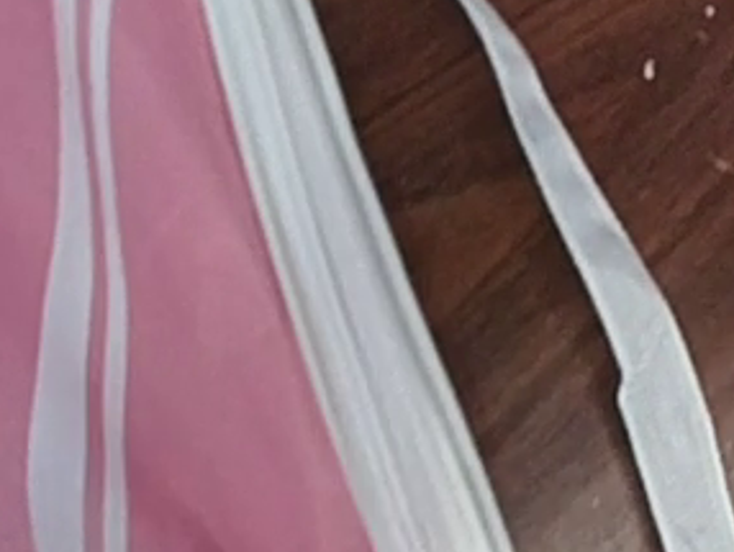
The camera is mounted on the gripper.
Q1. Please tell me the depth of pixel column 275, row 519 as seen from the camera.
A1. about 12.6 cm

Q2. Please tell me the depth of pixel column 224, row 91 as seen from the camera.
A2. about 14.0 cm

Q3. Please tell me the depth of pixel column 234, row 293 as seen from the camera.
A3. about 13.3 cm

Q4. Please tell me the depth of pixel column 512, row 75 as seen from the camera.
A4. about 16.8 cm

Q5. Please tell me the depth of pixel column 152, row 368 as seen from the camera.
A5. about 13.0 cm

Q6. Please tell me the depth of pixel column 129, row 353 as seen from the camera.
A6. about 13.1 cm

